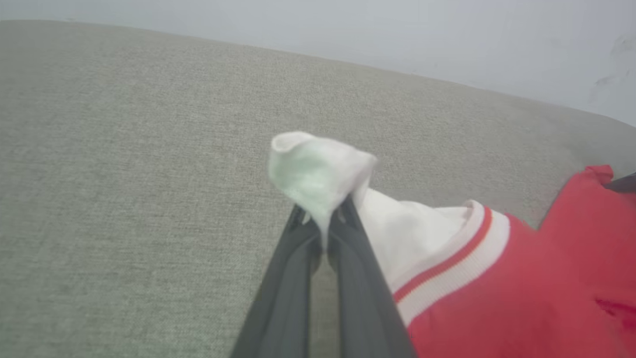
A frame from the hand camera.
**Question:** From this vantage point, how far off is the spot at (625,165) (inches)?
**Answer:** 12.3 inches

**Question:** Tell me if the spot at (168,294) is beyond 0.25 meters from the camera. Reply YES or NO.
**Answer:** NO

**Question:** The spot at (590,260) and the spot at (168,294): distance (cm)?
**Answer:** 27.9 centimeters

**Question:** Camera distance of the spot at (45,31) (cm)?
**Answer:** 29.8 centimeters

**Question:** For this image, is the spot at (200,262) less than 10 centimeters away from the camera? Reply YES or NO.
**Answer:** NO

